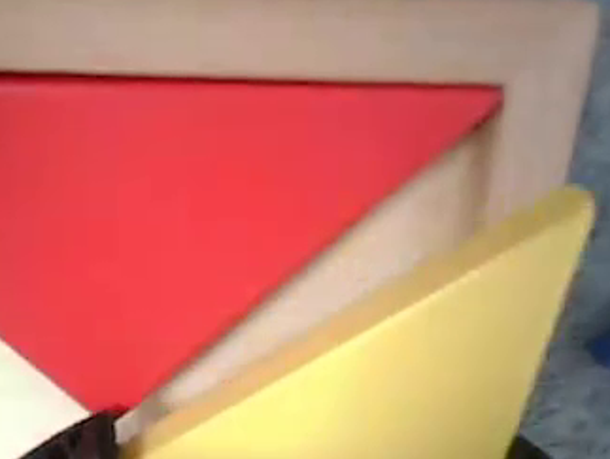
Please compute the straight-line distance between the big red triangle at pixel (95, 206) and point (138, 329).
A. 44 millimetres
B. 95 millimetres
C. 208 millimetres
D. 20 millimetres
D
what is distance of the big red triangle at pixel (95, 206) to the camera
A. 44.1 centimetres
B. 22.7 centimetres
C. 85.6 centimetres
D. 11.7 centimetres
D
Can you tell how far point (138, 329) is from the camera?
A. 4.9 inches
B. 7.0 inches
A
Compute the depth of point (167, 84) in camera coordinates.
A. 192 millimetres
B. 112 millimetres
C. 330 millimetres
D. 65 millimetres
B
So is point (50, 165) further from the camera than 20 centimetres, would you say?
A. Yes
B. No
B
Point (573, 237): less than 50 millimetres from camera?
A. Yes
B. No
B
